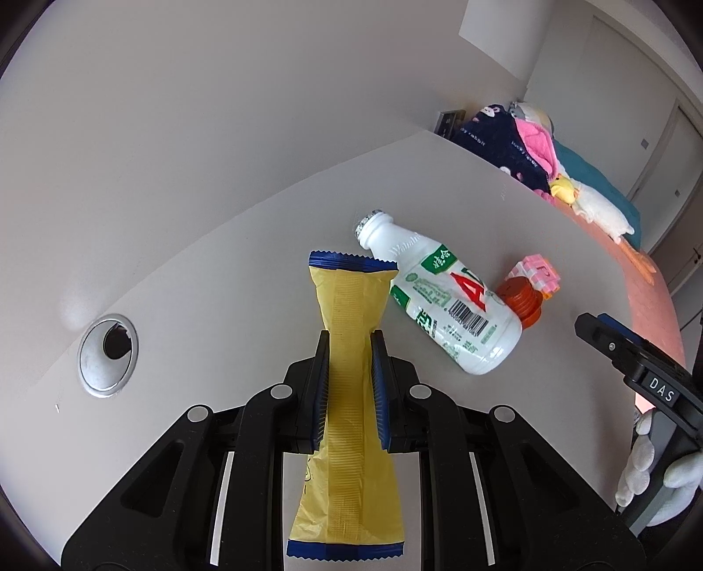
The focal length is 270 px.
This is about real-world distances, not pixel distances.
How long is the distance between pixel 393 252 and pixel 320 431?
0.13m

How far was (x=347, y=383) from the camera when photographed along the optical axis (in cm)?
10.4

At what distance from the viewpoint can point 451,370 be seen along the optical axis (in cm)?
17.3

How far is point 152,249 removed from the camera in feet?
0.54

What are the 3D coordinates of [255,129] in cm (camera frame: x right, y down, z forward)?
(-7.8, -12.1, 18.3)

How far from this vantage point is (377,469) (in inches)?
3.54

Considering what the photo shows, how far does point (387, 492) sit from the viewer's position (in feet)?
0.29

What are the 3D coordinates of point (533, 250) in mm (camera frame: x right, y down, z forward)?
(223, -37, 282)

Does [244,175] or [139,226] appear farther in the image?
[244,175]

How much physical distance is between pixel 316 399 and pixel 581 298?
343mm

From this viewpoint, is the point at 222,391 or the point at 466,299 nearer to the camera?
the point at 222,391

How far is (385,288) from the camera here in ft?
0.44

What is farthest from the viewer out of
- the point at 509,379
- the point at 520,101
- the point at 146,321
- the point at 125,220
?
the point at 520,101

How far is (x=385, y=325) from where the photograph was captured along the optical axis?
0.611ft

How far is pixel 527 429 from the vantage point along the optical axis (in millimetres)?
57

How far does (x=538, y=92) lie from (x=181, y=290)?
309.4 centimetres

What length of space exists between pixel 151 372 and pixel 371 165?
31.8 cm

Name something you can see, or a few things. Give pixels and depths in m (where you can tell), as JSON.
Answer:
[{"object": "metal cable grommet", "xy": [108, 356]}, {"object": "white table", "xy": [220, 308], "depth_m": 0.171}, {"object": "empty white drink bottle", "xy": [444, 299], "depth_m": 0.168}, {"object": "yellow snack wrapper", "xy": [352, 303], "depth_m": 0.123}]
